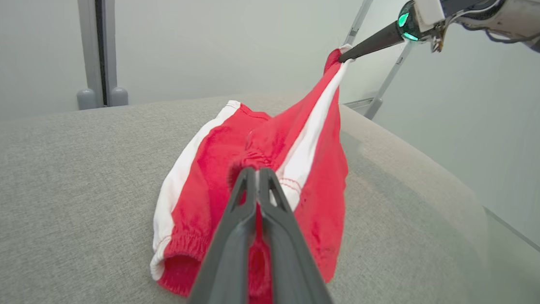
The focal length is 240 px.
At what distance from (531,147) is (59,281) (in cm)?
130.3

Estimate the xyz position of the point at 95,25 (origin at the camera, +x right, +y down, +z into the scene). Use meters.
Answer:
(-0.370, -0.268, 0.487)

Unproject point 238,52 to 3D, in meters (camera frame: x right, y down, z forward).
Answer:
(-0.101, -0.319, 0.765)

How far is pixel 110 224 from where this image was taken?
177mm

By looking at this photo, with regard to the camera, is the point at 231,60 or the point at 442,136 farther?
the point at 442,136

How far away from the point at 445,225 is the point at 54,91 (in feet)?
2.574

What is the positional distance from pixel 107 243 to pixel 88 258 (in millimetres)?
14

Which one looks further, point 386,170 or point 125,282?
point 386,170

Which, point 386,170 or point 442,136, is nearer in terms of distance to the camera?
point 386,170

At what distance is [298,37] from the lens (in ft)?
2.963

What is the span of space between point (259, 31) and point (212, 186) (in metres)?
0.696

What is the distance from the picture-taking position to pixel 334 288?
0.659ft

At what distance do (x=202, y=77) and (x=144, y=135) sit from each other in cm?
50.5

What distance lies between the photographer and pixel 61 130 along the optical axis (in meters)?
0.254

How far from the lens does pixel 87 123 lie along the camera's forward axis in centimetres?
27.7

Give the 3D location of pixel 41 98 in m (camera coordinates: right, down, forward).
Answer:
(-0.496, -0.116, 0.488)

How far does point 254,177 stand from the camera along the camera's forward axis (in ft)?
0.314

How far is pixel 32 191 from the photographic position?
0.178 metres

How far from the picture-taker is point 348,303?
0.197 meters

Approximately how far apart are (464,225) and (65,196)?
1.673 feet

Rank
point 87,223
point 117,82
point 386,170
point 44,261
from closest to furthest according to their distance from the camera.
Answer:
1. point 44,261
2. point 87,223
3. point 386,170
4. point 117,82

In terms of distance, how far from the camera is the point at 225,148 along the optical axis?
0.896 feet

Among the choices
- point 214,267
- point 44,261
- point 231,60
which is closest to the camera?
point 214,267
